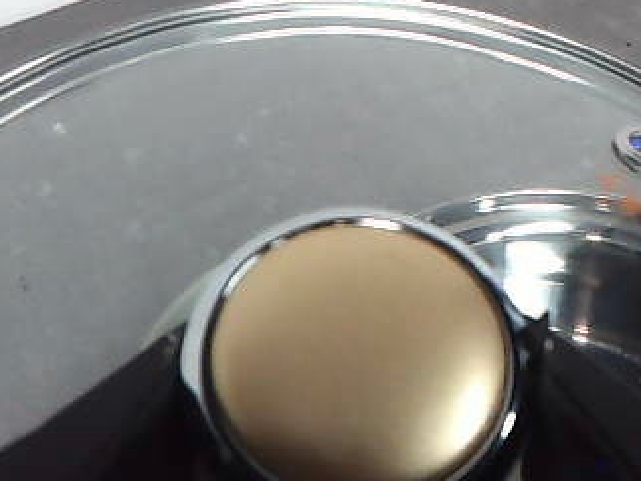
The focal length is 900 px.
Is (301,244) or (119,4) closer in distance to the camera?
(301,244)

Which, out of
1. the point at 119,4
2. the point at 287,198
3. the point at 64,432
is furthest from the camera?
the point at 119,4

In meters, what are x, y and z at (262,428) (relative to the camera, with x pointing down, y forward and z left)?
(0.021, 0.103, 0.006)

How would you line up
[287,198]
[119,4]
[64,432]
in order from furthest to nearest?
[119,4], [287,198], [64,432]

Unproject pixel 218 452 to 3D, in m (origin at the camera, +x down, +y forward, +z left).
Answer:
(0.023, 0.103, 0.011)

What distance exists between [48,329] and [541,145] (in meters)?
0.104

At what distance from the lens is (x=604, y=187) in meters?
0.178

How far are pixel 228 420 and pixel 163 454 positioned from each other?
0.011 m

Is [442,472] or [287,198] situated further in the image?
[287,198]

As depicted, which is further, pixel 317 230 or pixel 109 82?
pixel 109 82

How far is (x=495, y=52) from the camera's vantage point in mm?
192

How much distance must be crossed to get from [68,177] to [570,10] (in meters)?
0.615

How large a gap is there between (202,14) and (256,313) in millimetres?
102

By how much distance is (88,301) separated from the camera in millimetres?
173

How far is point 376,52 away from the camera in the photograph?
0.193 metres

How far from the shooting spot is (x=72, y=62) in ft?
0.612

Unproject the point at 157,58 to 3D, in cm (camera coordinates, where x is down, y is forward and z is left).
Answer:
(-3.9, 19.0, 3.5)

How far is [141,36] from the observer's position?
0.626 ft

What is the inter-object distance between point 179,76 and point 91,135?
2.2 centimetres

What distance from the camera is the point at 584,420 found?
0.322 feet

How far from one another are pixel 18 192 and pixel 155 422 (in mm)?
90

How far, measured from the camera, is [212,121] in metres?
0.187

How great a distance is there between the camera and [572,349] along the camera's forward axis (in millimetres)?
117
